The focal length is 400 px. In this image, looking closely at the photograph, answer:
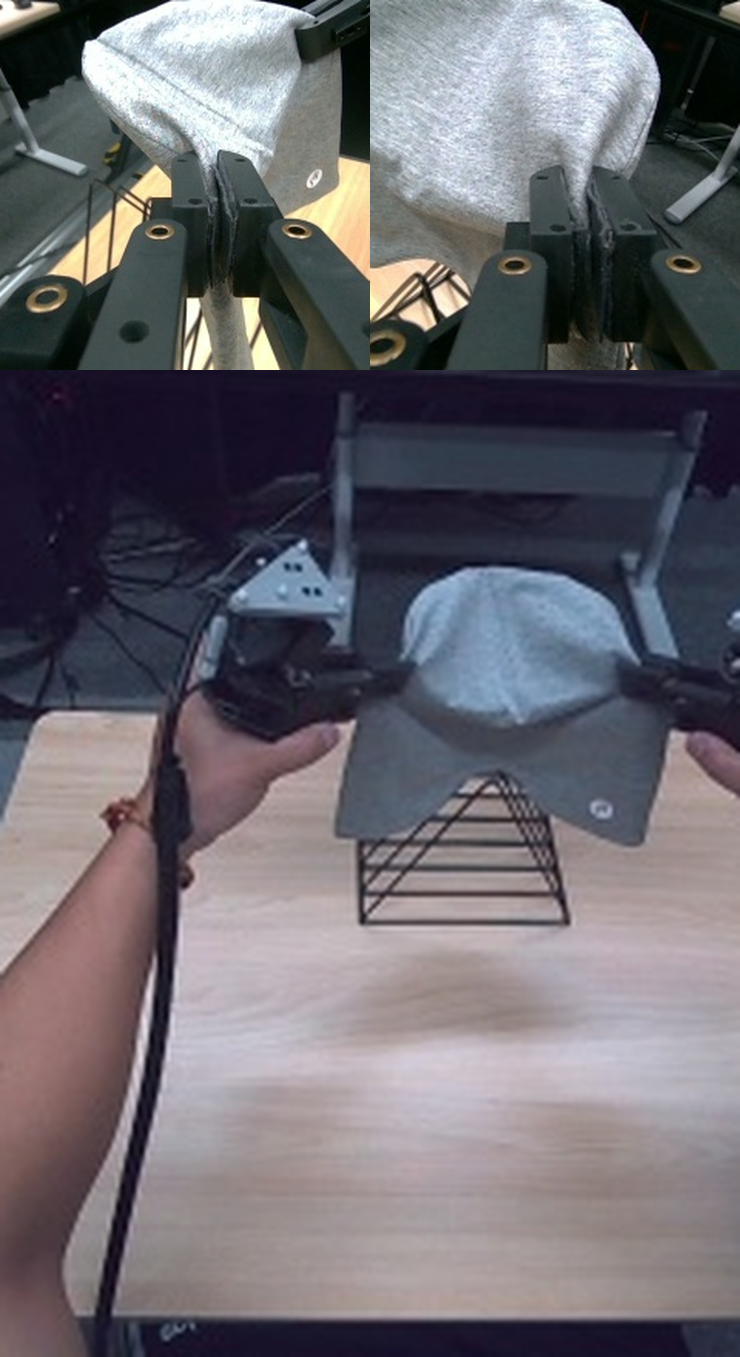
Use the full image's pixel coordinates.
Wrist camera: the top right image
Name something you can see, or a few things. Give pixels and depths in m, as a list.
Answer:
- fabric (428, 117): 0.163 m

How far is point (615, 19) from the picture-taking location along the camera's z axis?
6.49 inches

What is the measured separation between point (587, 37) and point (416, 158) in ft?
0.27

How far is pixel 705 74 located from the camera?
185.3 cm

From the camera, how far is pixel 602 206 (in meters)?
0.09

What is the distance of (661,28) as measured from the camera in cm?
181.7

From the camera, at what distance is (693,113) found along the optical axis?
198.9 cm

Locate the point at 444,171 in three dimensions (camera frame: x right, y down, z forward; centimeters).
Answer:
(-4.1, -0.5, 14.9)

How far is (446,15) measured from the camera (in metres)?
0.17

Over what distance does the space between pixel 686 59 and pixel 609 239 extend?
1867 millimetres

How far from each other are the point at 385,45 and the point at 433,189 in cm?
6.8

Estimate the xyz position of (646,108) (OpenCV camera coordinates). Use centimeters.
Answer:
(3.2, -2.7, 14.4)

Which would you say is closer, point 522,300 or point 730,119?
point 522,300

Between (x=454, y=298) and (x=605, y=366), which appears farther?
(x=454, y=298)

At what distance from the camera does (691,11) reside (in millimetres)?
931

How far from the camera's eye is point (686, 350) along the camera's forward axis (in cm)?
5.7

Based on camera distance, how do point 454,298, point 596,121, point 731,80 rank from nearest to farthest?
point 596,121 → point 454,298 → point 731,80

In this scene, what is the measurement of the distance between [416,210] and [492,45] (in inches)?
3.02
